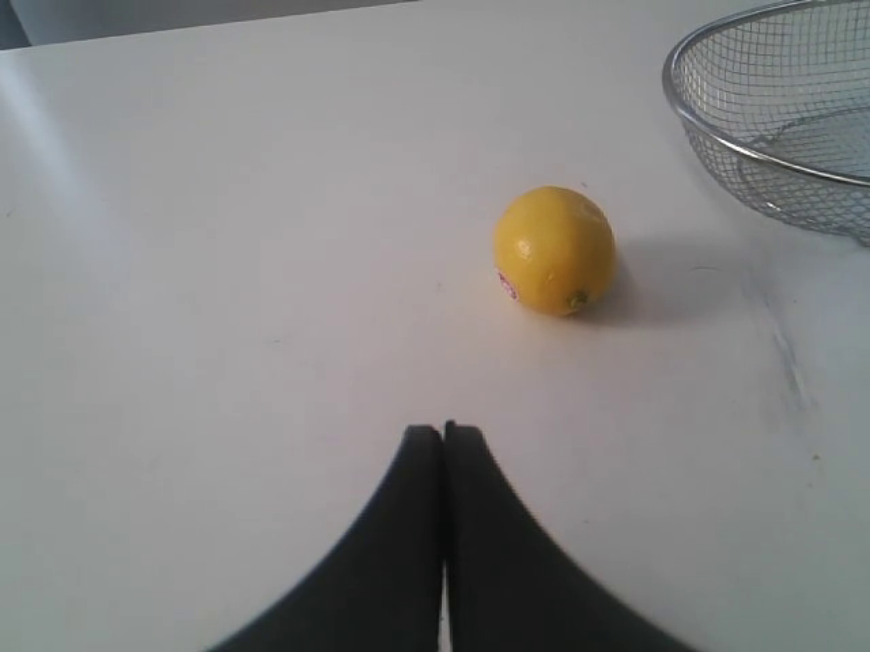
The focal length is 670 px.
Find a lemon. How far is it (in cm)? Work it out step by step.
Position in the image: (553, 243)
Edge pixels: (554, 188), (554, 314)
Apparent size = 314 - 188 = 126 px
Physical size: about 5.9 cm
Depth = focal length * physical size / apparent size = 670 * 5.9 / 126 = 31.4 cm
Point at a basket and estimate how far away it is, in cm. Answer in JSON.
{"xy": [768, 84], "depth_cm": 43.7}
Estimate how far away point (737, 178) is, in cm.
33.9
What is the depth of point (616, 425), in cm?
27.0
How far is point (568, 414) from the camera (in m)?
0.28
